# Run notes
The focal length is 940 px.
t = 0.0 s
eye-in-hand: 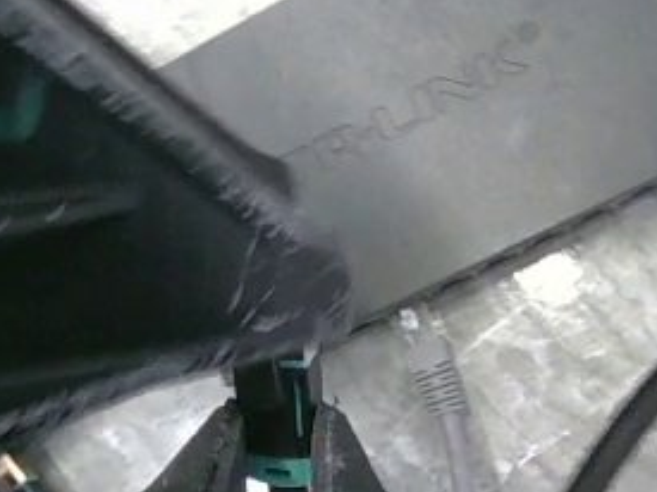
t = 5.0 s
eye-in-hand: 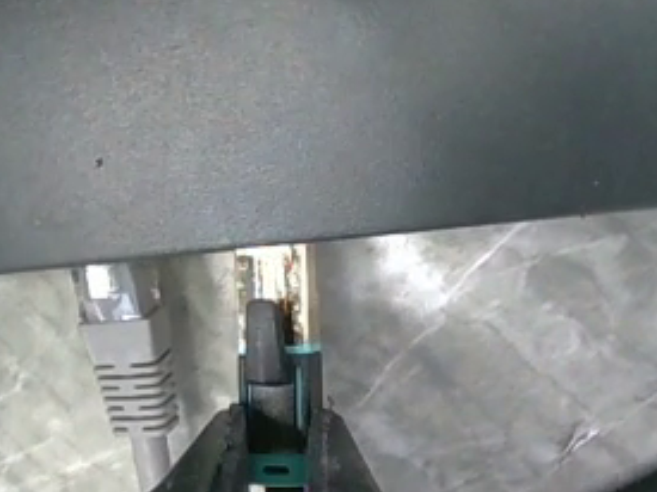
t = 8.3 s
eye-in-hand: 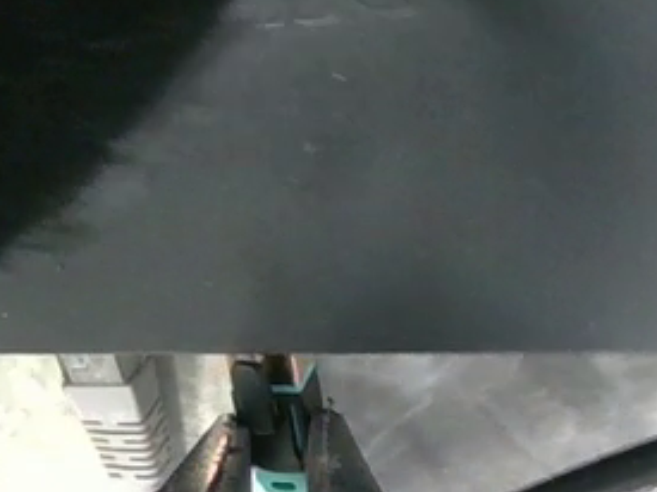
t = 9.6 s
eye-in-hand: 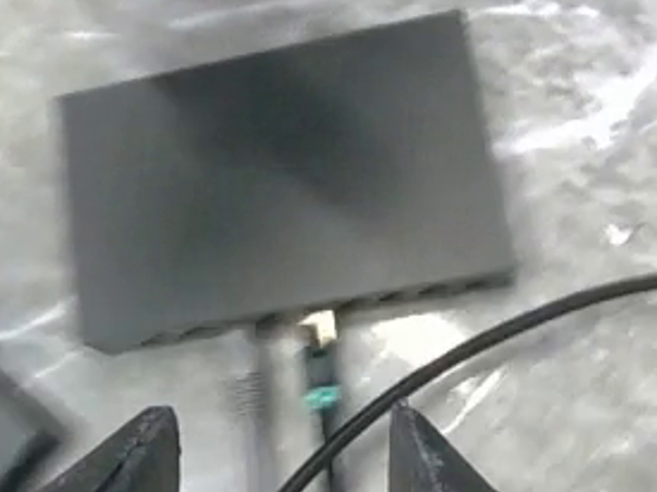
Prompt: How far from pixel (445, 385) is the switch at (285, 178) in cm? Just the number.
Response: 9.4

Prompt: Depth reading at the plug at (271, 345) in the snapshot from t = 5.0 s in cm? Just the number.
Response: 13.7

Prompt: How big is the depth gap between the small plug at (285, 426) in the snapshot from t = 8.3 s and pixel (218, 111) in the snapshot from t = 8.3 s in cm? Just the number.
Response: 2.9

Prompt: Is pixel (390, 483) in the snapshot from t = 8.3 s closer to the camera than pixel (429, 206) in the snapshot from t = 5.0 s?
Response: No.

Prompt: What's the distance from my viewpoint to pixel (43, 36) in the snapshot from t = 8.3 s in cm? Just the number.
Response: 5.1

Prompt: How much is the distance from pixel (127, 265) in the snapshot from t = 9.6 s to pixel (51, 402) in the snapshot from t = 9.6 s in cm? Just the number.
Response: 6.6

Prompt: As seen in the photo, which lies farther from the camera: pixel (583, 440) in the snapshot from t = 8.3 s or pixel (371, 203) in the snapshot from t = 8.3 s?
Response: pixel (583, 440) in the snapshot from t = 8.3 s

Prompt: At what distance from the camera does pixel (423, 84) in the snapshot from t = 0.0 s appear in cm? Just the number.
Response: 27.5

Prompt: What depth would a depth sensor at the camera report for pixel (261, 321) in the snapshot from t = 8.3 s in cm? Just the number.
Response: 12.3

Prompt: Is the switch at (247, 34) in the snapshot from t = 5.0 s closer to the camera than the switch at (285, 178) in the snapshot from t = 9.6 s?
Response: Yes.

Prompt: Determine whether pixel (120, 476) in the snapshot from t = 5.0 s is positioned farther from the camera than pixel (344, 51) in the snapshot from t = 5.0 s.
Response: Yes.

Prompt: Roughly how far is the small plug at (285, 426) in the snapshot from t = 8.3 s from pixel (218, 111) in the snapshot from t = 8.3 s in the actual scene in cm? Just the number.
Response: 5.2

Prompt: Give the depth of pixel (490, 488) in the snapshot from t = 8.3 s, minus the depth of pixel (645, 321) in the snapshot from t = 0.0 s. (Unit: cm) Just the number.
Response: -12.1

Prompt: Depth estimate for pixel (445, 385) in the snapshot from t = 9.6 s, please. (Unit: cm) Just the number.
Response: 33.8

